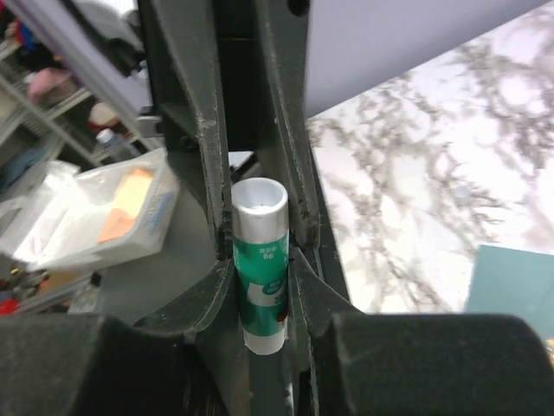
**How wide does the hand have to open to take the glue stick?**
1.7 cm

